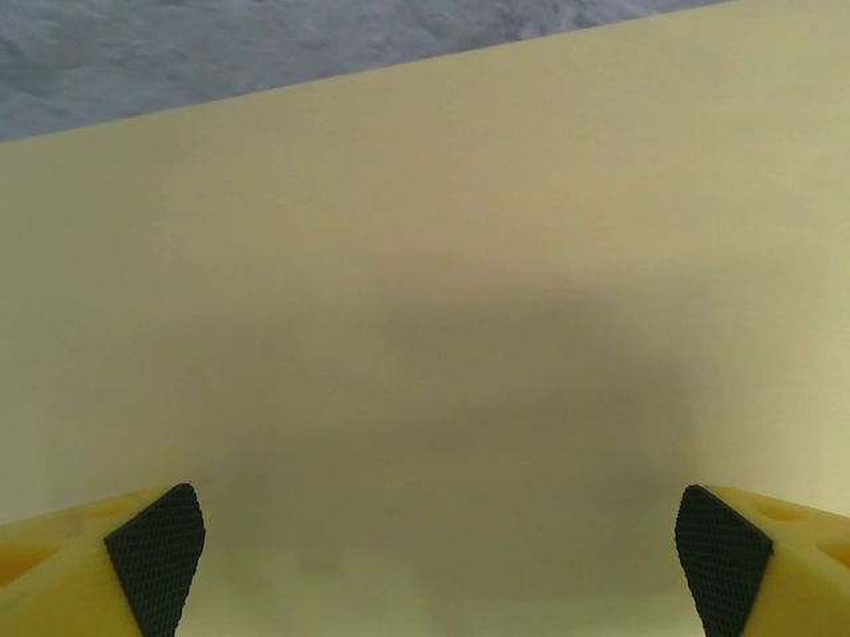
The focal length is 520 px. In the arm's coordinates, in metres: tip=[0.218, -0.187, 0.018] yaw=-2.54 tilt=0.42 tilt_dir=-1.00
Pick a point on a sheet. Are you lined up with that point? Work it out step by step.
Sheet: pixel (425, 266)
Going straight down, the gripper lands at: (438, 501)
Offset right in the image ≈ -0.002 m
Offset up in the image ≈ 0.045 m
Image right, in the arm's axes = (cos(yaw), sin(yaw)) = (cos(-2.54), sin(-2.54)) = (-0.824, -0.566)
Image up, in the arm's axes = (-sin(yaw), cos(yaw)) = (0.566, -0.824)
Move = offset right * image right + offset up * image up = -0.002 * (-0.824, -0.566) + 0.045 * (0.566, -0.824) = (0.027, -0.036) m
New position = tip + move = (0.218, -0.187) + (0.027, -0.036) = (0.245, -0.223) m
Length of the move = sqrt(0.027^2 + (-0.036)^2) = 0.045 m
Lined up (within 0.02 m)? 0.045 >= 0.02, so no
